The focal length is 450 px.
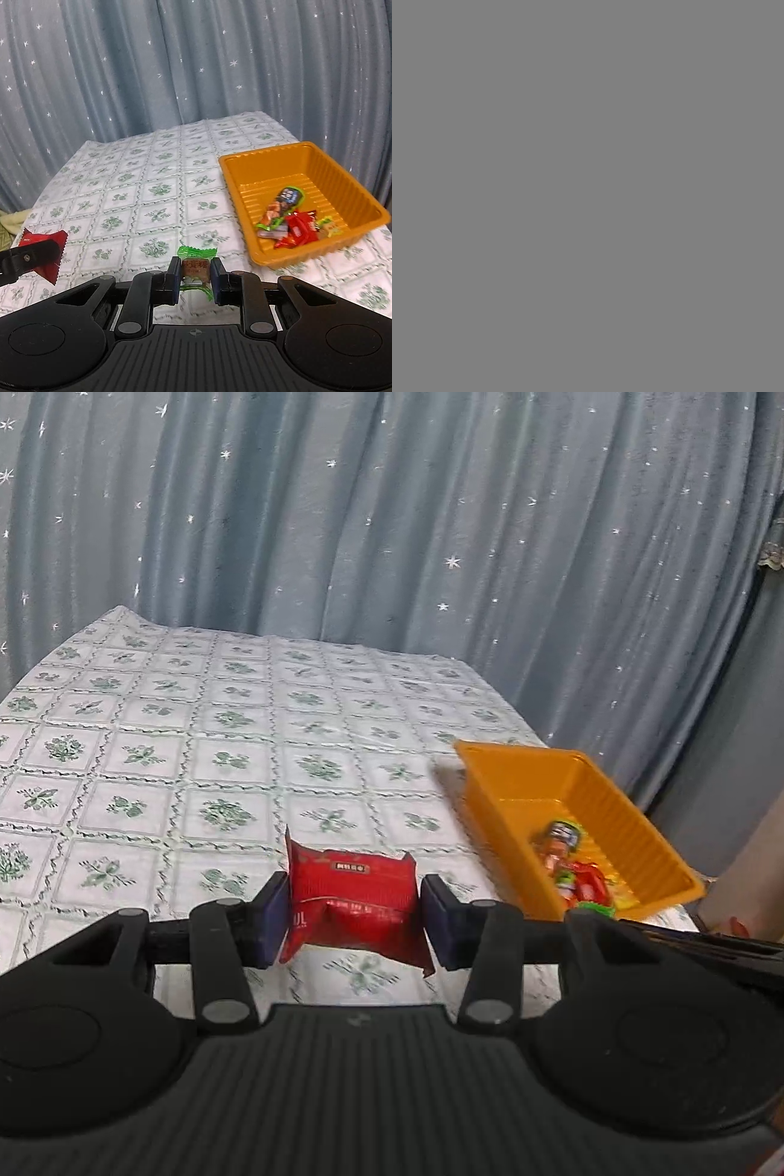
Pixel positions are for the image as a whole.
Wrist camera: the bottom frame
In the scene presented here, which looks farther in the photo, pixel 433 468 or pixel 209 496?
pixel 433 468

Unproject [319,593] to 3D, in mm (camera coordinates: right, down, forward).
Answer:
(-142, -379, 832)

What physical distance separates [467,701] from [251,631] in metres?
0.47

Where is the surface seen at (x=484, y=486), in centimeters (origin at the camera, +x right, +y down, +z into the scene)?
(20.2, -61.1, 77.2)

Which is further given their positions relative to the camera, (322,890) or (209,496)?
(209,496)

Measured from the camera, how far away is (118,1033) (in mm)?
48

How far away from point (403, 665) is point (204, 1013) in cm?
84.8

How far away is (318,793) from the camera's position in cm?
47.4

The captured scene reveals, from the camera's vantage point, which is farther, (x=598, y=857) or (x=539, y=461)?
(x=539, y=461)

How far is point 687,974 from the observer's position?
6.2cm

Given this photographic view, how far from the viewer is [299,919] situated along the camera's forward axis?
137 mm

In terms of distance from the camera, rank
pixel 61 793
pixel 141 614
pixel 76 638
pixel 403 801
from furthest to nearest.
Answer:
pixel 141 614
pixel 76 638
pixel 403 801
pixel 61 793

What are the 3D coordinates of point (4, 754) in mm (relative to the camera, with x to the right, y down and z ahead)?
(-432, -31, 367)

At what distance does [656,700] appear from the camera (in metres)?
1.25

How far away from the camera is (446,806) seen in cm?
51.4

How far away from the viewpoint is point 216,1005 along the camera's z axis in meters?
0.06

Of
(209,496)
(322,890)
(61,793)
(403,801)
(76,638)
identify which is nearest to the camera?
(322,890)

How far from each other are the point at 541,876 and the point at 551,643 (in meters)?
0.89

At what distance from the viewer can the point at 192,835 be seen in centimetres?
37.8

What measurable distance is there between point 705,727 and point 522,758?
1.06 m

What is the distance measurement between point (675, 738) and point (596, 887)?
1.18m

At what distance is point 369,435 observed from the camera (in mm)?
663

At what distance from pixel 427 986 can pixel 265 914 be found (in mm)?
250
